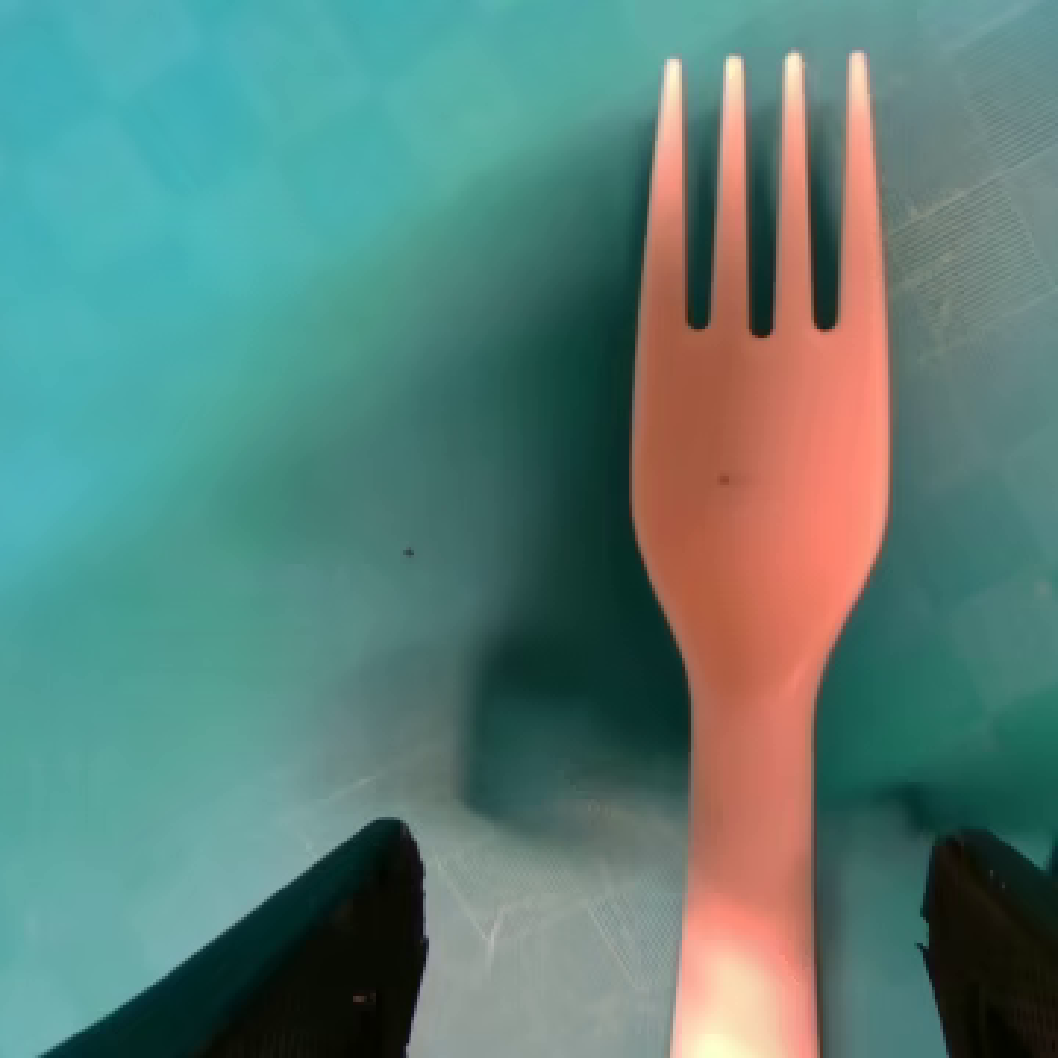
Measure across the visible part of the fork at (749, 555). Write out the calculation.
True size ≈ 2.3 cm
Edge pixels: (642, 555), (874, 555)
Size in the image = 874 - 642 = 232 px
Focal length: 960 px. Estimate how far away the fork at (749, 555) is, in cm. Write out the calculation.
Depth = focal length · true size / size in the image = 960 · 2.3 / 232 = 9.5 cm
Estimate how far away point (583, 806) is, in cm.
10.8
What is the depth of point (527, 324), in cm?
9.9
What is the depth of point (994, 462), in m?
0.099
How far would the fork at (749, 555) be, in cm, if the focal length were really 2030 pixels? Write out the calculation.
Depth = focal length · true size / size in the image = 2030 · 2.3 / 232 = 20.1 cm
